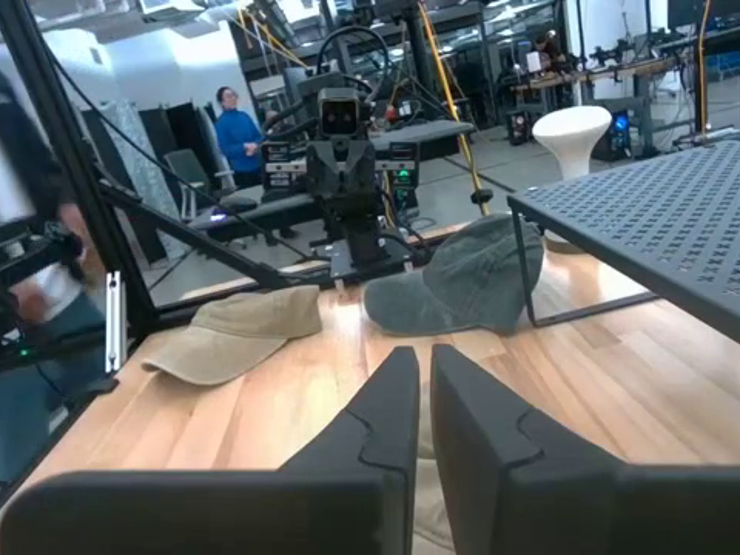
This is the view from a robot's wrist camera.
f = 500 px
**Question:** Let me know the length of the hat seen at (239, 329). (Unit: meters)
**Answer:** It measures roughly 0.194 meters.

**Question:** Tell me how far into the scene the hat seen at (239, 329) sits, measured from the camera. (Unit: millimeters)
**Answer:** Roughly 589 millimeters.

